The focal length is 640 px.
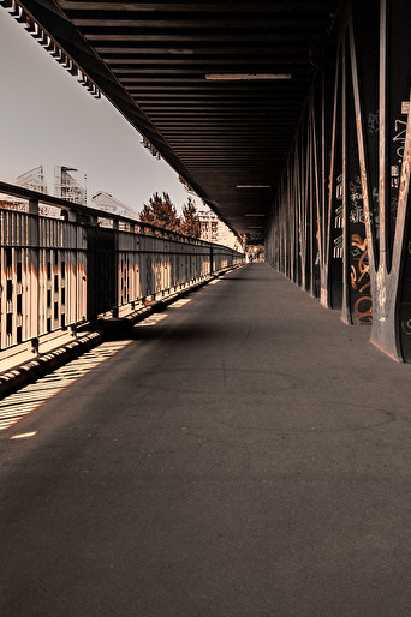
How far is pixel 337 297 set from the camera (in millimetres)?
13725

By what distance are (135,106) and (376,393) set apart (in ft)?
48.6

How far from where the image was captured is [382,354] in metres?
7.86

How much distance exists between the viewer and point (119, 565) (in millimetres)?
2639

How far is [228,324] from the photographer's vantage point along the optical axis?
11412 millimetres

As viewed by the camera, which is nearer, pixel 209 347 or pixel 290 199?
pixel 209 347

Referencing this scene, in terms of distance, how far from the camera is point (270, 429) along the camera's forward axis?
4601mm

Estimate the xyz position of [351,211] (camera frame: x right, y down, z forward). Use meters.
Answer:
(2.54, -1.69, 10.87)

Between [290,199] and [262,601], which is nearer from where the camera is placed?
[262,601]

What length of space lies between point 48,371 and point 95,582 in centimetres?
481

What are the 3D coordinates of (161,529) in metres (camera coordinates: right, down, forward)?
(-0.18, 0.97, 2.97)

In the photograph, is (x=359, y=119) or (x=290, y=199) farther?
(x=290, y=199)

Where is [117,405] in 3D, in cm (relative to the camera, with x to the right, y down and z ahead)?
(-71, 78, 546)

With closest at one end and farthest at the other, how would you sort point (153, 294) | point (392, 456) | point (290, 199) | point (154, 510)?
point (154, 510) → point (392, 456) → point (153, 294) → point (290, 199)

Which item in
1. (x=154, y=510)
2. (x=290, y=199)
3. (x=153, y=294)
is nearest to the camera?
(x=154, y=510)

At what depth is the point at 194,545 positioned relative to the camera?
9.19ft

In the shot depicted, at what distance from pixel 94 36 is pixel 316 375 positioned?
8483 mm

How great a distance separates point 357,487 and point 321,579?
1006mm

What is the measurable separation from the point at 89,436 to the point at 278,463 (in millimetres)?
1408

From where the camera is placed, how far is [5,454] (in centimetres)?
420

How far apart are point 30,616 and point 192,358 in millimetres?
5501

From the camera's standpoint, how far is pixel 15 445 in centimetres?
439

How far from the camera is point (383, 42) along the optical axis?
24.6ft
